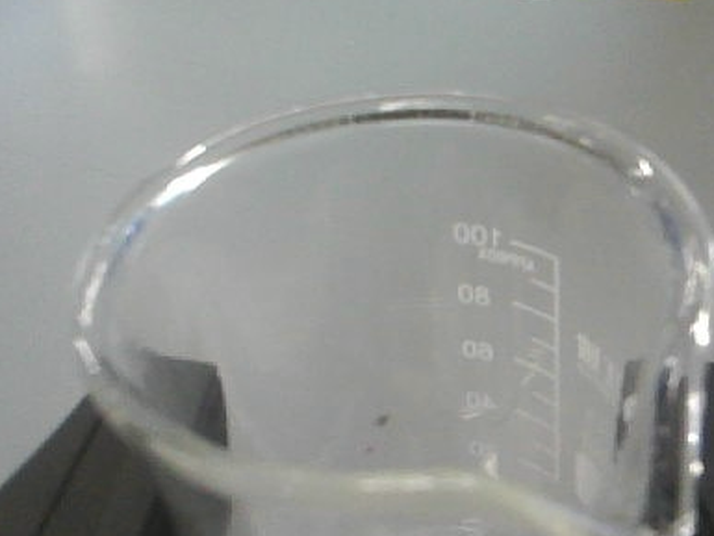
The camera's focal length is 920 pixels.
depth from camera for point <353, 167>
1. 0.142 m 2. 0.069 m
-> 1
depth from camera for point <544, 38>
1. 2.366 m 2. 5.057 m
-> 1
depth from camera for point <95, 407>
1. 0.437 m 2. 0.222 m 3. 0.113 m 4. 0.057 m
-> 3
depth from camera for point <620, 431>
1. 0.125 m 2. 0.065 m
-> 1
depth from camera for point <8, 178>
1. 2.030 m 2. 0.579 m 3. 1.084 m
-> 1
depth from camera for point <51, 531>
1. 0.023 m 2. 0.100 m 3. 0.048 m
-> 2
